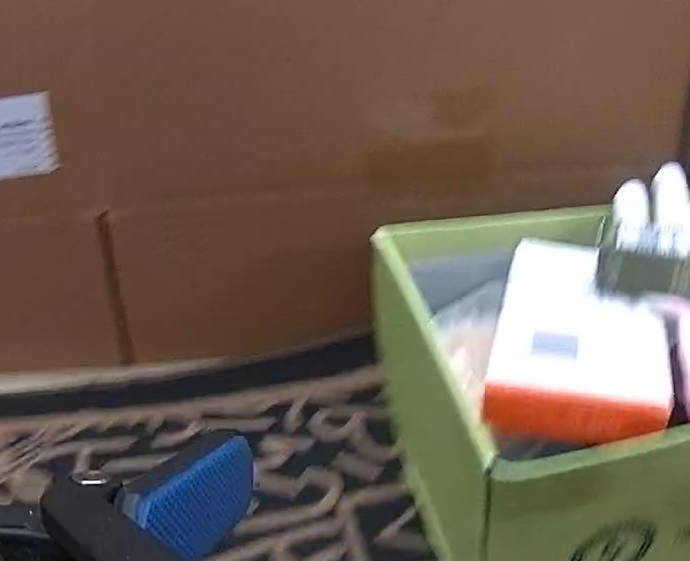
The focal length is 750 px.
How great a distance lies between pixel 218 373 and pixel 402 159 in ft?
0.499

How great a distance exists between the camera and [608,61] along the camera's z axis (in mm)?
376

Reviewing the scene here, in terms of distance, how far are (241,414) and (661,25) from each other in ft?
1.011

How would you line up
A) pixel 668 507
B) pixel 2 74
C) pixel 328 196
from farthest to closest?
pixel 328 196
pixel 2 74
pixel 668 507

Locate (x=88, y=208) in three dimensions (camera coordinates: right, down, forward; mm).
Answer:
(-135, -36, 370)

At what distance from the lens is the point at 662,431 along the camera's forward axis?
9.29 inches

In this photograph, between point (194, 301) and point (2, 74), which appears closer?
point (2, 74)

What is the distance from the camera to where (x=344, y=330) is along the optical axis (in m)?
0.426

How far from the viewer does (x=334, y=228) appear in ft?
1.304

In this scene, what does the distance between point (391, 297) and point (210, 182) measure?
119mm

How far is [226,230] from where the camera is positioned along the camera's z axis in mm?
388

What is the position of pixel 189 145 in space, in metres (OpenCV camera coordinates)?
(-0.079, -0.066, 0.364)

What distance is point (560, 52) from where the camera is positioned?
370 mm

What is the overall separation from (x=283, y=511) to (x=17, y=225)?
0.660ft

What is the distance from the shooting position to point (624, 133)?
397 millimetres

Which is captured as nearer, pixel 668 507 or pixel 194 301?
pixel 668 507

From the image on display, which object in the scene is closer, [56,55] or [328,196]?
[56,55]

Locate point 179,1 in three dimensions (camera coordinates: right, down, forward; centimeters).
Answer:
(-8.2, -12.9, 32.9)

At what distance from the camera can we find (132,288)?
0.394 meters

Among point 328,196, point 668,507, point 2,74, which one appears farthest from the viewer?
point 328,196

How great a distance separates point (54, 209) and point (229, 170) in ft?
0.314

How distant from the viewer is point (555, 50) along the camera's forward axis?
14.50 inches

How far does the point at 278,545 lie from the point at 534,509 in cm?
12.1
